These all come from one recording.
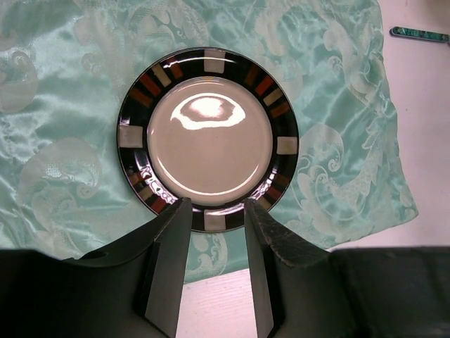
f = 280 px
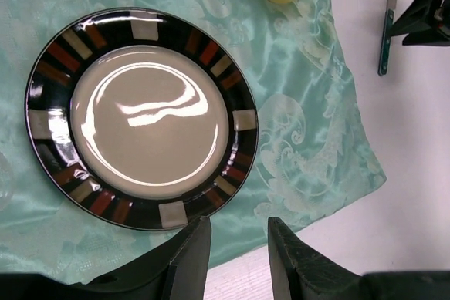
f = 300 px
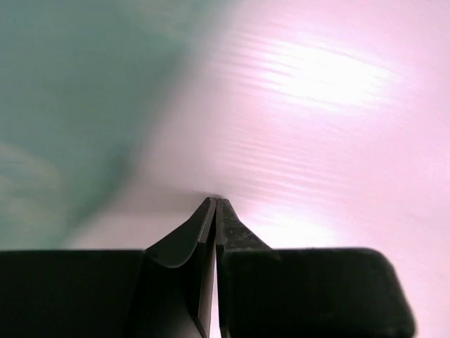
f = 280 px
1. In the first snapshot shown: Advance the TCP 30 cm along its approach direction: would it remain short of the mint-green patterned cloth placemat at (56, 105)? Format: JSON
{"value": false}
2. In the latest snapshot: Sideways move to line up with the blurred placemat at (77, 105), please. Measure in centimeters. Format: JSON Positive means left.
{"left_cm": 6.3}
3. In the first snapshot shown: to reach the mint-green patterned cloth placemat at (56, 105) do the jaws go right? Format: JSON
{"value": false}
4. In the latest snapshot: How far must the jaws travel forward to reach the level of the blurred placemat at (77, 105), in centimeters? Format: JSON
{"value_cm": 2.3}
